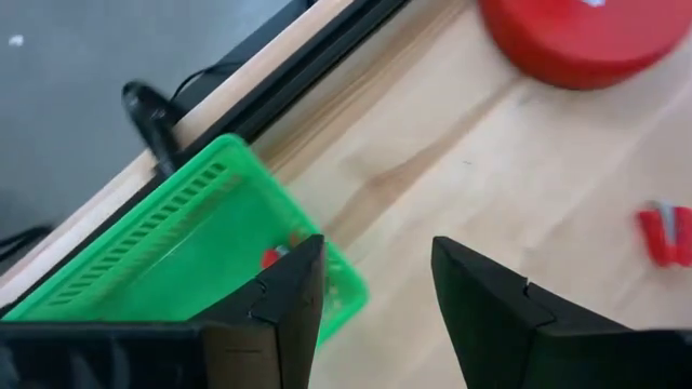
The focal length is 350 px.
To point the jaws dead-on at the basket @ (162, 270), how much should they move horizontally and vertically in the tool frame, in cm?
13.1 centimetres to the left, then 6.6 centimetres down.
Project the fingertip-to-basket @ (162, 270) vector onto the approach axis: how long is it, in cm?
9.9 centimetres.
